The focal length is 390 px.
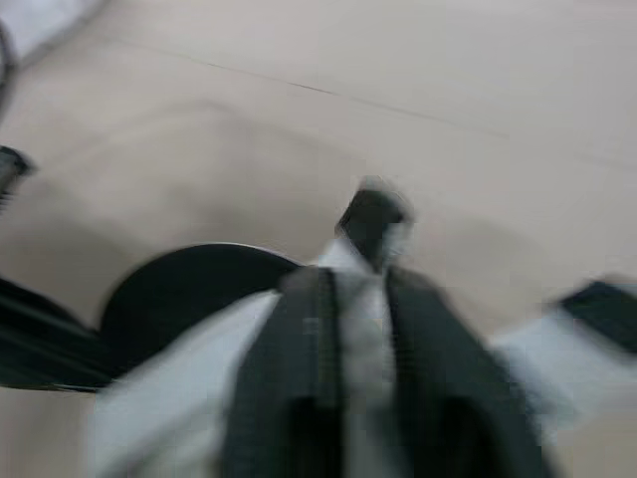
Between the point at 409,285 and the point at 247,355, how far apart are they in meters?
0.036

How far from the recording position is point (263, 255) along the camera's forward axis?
15.6cm

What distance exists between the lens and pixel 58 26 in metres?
0.315

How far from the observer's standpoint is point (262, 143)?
211 mm

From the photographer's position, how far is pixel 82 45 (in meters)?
0.307

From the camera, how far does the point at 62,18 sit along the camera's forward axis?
31.6 centimetres

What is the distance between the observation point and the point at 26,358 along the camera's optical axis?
114 millimetres

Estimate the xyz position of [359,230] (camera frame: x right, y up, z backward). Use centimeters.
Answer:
(0.9, 0.2, -8.8)

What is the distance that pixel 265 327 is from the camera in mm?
73

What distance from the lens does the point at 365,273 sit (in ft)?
0.297

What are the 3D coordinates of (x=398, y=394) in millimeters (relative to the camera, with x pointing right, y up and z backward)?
(14, -27, -69)

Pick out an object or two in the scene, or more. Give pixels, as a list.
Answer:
- sandal strap (365, 330)
